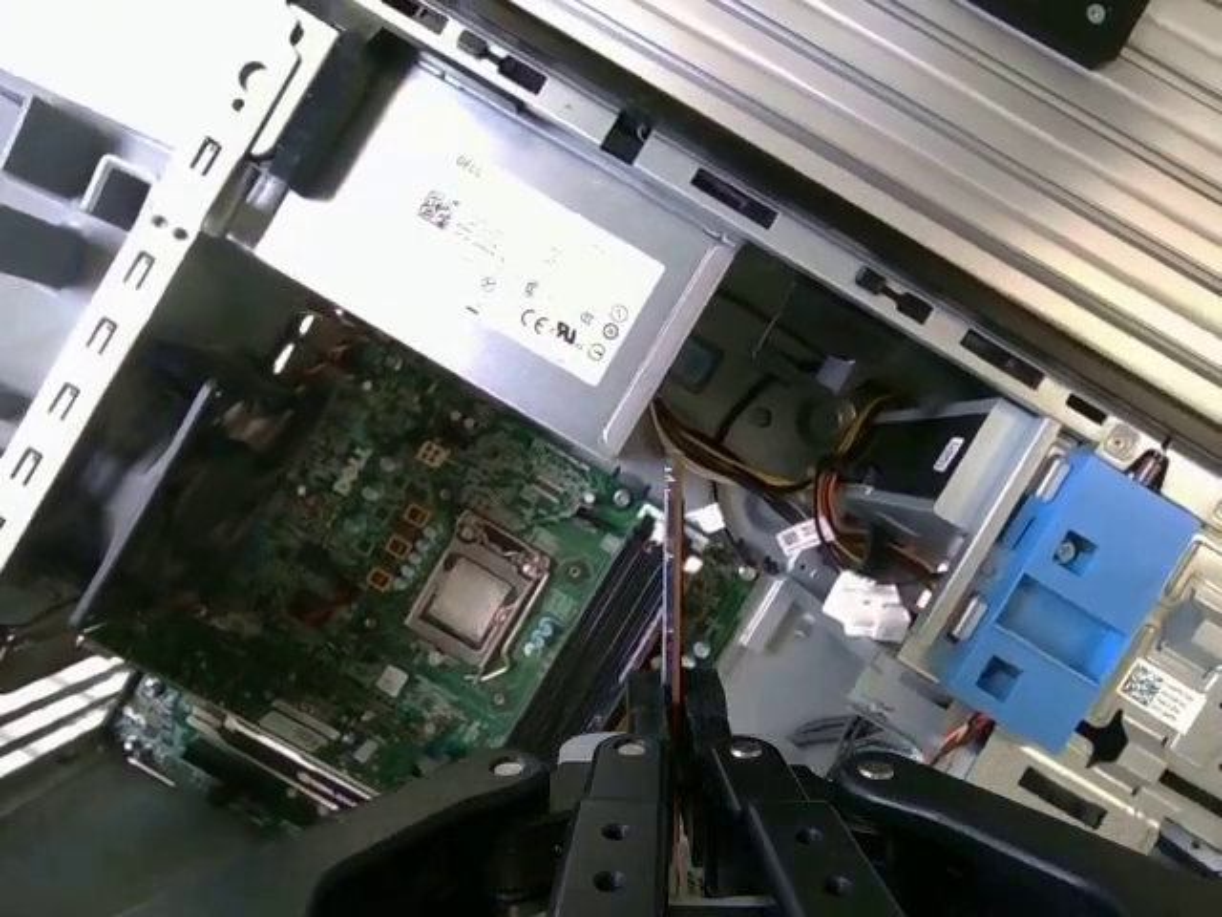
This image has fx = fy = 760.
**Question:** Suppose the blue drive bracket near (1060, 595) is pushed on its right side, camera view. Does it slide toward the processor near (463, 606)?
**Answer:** yes

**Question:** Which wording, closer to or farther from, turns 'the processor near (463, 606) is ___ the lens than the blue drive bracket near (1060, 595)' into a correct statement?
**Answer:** farther from

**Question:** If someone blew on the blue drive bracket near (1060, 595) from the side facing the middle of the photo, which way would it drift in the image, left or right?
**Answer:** right

